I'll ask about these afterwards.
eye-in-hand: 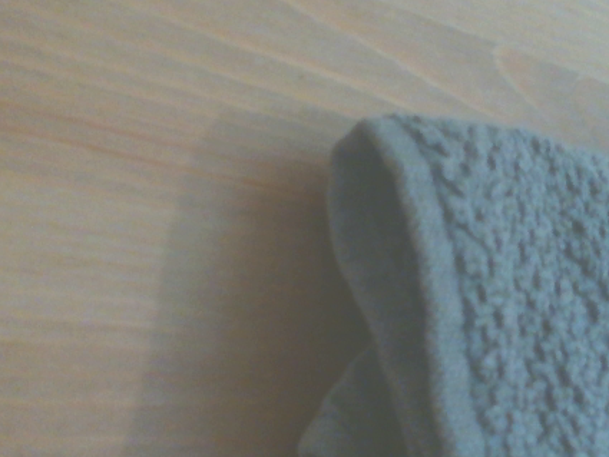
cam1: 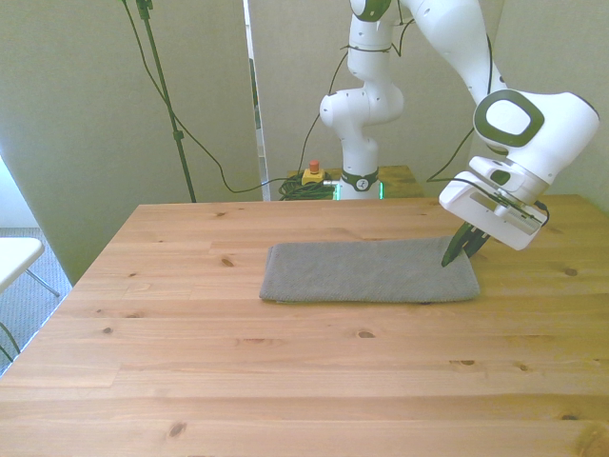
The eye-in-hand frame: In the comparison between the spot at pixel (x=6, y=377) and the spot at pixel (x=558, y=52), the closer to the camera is the spot at pixel (x=6, y=377).
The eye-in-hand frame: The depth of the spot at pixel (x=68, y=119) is 0.125 meters.
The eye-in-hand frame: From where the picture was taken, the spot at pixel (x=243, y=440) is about 0.132 meters away.
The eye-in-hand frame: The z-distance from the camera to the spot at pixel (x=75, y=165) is 0.124 meters.
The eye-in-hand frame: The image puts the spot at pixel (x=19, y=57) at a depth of 0.122 meters.
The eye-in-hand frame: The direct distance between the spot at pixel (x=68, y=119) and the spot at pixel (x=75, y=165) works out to 0.007 meters.
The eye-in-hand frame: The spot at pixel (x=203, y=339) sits 0.131 meters from the camera.
